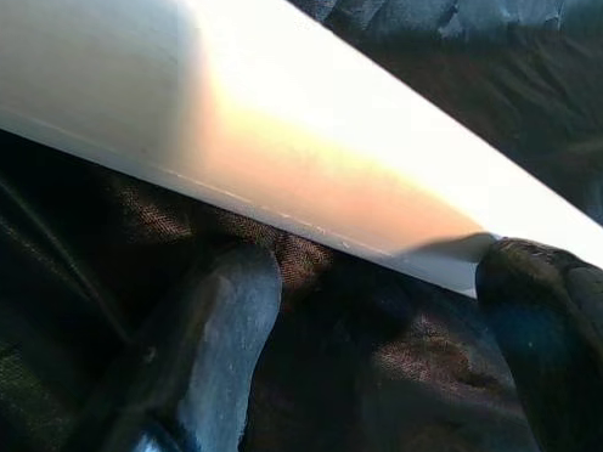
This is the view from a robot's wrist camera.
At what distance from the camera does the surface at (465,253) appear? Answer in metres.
approx. 0.10m
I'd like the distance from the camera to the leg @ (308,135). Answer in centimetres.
approx. 8cm
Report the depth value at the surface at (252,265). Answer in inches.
approx. 3in
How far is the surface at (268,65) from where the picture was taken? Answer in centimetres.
approx. 7cm
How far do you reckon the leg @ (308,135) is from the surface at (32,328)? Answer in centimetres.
approx. 6cm
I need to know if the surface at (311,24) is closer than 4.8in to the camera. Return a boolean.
true
